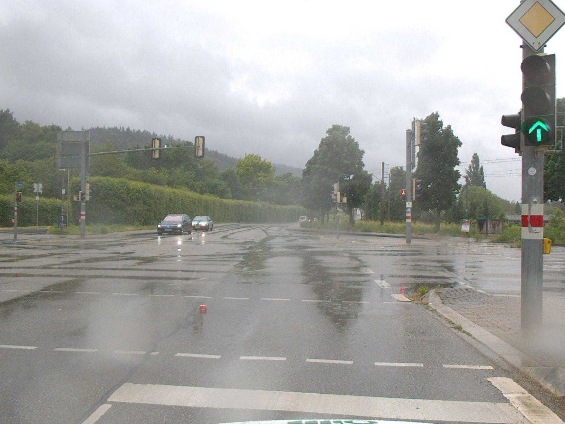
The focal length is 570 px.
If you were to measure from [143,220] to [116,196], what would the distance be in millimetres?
4297

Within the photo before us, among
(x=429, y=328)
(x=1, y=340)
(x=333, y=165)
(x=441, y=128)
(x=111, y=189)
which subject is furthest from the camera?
(x=333, y=165)

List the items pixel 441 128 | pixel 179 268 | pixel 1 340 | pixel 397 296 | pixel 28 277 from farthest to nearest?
1. pixel 441 128
2. pixel 179 268
3. pixel 28 277
4. pixel 397 296
5. pixel 1 340

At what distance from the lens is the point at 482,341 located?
6.78 m

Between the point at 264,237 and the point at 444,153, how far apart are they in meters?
16.9

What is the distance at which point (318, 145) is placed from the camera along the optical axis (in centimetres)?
6509

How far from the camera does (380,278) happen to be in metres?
13.4

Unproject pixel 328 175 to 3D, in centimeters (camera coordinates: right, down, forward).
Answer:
(430, -330, 5326)

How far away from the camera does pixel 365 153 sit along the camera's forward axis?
2144 inches

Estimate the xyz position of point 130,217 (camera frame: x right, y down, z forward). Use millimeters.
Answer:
(-13436, 441, 50982)

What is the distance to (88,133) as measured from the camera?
1528 inches

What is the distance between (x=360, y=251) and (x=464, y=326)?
1523 centimetres

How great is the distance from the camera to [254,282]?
1235 cm

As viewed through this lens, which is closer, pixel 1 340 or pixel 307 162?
pixel 1 340

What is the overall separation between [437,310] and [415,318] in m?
0.96

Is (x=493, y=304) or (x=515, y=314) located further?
(x=493, y=304)

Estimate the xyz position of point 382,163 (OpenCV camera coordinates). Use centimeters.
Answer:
(1120, -525, 6358)

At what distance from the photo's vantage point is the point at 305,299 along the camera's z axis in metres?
10.1

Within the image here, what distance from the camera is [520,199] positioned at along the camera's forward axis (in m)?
7.66

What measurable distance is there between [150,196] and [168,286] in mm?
44059

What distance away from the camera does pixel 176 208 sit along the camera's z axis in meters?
64.1

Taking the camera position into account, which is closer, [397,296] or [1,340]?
[1,340]

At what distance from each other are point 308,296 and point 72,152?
3278 cm
